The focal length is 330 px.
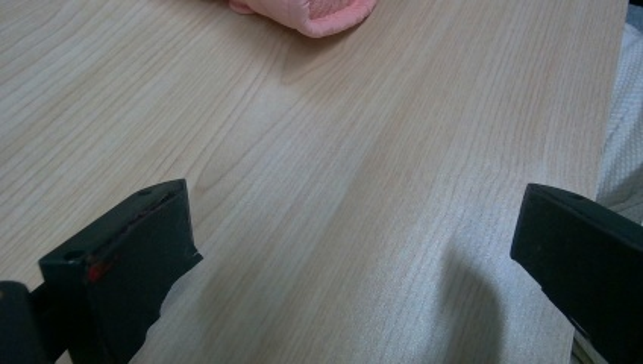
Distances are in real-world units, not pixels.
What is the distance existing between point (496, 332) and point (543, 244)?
35 mm

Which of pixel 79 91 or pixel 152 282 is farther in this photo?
pixel 79 91

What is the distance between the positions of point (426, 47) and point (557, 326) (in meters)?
0.123

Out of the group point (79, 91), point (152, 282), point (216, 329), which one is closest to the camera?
point (152, 282)

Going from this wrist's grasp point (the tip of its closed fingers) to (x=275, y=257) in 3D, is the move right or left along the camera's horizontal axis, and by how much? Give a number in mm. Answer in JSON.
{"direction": "left", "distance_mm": 25}

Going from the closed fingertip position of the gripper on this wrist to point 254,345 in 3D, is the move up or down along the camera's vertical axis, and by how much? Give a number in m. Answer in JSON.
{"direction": "down", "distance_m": 0.039}

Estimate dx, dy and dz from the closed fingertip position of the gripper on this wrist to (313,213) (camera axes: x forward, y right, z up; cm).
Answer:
(0.0, -1.2, -0.3)

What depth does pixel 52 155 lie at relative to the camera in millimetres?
126

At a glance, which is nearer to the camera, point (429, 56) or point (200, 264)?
point (200, 264)

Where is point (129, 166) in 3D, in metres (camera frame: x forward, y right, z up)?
(0.123, -0.072, 0.006)

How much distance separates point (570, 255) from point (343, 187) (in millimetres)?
68

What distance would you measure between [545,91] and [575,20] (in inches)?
2.24

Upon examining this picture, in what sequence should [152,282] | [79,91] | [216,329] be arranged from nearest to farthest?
[152,282], [216,329], [79,91]

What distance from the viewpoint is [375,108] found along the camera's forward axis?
0.137 metres

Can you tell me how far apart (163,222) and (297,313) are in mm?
48

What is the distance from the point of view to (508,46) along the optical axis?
0.155 m

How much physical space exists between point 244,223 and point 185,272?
0.94 inches

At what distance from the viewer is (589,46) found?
0.155 meters

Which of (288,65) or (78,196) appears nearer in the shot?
(78,196)

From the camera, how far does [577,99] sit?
0.139m

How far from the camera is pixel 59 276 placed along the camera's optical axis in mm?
54

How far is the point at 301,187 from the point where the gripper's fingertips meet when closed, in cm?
1.9

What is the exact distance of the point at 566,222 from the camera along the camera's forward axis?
7.0cm

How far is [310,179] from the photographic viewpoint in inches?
4.73

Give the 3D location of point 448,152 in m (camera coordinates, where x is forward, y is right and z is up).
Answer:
(0.126, 0.048, 0.012)

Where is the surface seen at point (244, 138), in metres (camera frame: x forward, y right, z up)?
(0.129, -0.030, 0.017)

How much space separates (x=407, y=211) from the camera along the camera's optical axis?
0.374 ft
